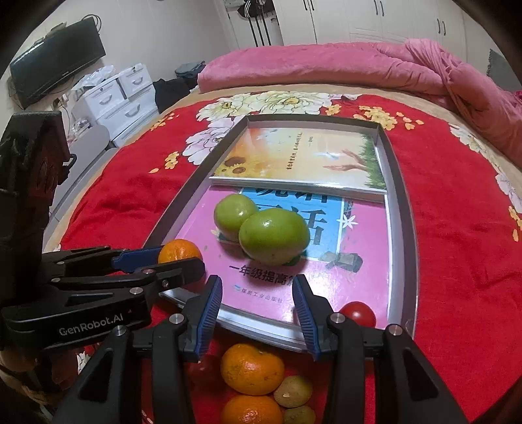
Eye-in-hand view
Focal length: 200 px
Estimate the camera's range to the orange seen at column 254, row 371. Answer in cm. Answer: 9.8 cm
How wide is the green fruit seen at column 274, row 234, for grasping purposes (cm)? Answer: 4.7 cm
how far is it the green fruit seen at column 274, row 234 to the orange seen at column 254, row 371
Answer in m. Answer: 0.090 m
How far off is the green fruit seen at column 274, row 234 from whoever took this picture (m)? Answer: 0.132 m
